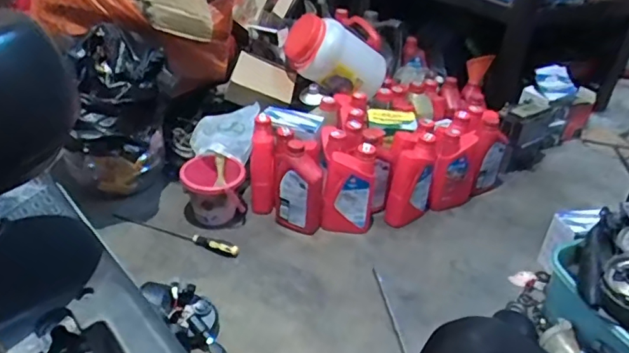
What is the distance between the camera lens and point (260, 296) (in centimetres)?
108.0

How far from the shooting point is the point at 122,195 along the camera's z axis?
1369 millimetres

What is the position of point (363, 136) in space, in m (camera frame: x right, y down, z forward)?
(0.125, -0.101, 1.279)

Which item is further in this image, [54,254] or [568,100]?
[568,100]

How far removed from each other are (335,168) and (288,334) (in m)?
0.408

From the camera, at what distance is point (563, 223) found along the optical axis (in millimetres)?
1146

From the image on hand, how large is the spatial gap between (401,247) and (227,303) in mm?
464

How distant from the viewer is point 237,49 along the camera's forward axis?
160.2 cm

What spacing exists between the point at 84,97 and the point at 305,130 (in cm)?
52.6

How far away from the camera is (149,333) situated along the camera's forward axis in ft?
1.051

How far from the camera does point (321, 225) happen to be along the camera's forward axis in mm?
1275

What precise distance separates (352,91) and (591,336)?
91.9cm

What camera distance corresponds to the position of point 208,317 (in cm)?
95.4

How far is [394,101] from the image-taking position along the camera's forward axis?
4.958 feet

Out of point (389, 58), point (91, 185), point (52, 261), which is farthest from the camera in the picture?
point (389, 58)

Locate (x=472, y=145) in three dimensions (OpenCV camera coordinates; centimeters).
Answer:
(42.2, -8.2, 134.6)

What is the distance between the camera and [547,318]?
1061 millimetres

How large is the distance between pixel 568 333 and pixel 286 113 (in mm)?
836

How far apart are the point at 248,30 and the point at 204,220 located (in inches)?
26.41

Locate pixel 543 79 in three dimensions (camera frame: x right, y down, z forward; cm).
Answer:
(77.9, -33.2, 171.0)

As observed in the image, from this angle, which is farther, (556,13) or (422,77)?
(422,77)

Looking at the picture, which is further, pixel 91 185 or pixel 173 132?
pixel 173 132

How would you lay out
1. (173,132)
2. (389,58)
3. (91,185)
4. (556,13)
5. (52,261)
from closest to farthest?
(52,261) → (91,185) → (173,132) → (556,13) → (389,58)
